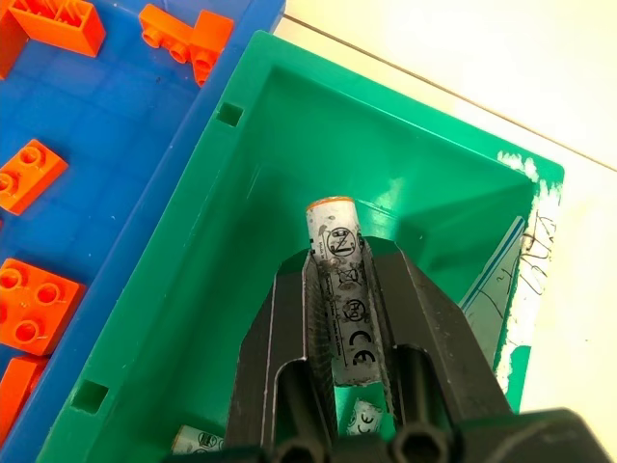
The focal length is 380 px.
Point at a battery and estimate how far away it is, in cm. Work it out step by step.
Position in the image: (333, 222)
Endpoints: (329, 198), (357, 385)
Size in the image = sqrt((357 - 329)^2 + (385 - 198)^2) = 189 px
Real size: about 4.7 cm
Distance = focal length * real size / size in the image = 380 * 4.7 / 189 = 9.4 cm
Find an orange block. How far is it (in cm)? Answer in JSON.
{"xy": [40, 301], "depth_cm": 14.7}
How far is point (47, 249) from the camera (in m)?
0.159
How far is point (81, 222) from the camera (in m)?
0.166
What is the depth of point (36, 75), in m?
0.173
